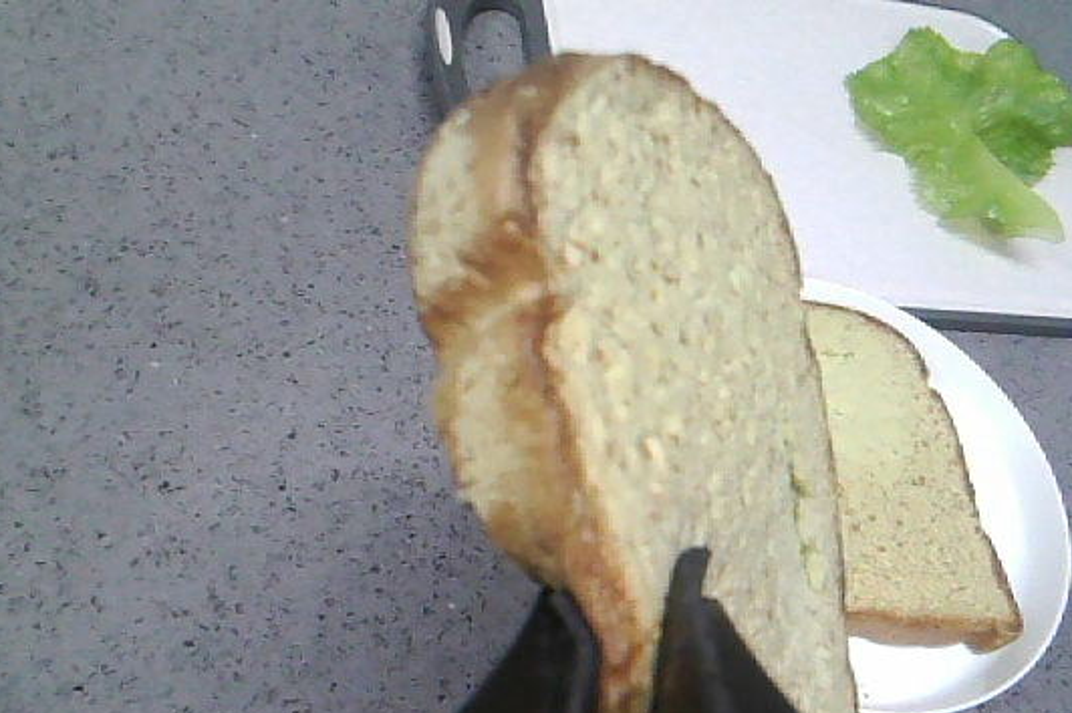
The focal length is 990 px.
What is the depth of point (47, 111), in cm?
36.7
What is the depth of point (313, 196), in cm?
38.2
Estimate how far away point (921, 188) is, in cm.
48.6
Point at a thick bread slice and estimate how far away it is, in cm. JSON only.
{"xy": [925, 575], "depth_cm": 33.6}
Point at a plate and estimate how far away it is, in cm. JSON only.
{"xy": [907, 683], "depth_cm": 33.6}
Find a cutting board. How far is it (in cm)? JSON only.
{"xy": [772, 61], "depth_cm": 51.4}
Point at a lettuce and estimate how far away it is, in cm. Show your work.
Position in the image: (980, 121)
Opposite edges: (850, 96), (1053, 149)
Size in pixels = √((1053 − 850)² + (149 − 96)²) = 210 px
Actual size ≈ 11.2 cm
Depth = focal length × actual size ÷ size in pixels = 990 × 11.2 ÷ 210 = 52.8 cm
